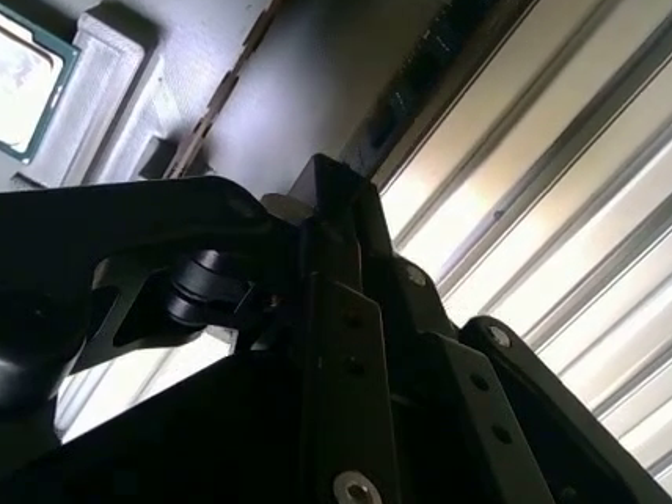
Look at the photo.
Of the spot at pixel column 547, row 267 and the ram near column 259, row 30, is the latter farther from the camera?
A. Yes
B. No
B
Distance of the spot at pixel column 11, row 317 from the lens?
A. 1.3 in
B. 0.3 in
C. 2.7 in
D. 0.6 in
C
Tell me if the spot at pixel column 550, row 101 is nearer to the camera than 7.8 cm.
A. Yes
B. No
B
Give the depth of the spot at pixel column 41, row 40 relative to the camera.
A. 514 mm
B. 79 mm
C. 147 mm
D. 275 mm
C
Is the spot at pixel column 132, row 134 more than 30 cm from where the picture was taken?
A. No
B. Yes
A
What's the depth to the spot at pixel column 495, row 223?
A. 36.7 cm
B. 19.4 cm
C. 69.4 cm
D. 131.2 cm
B
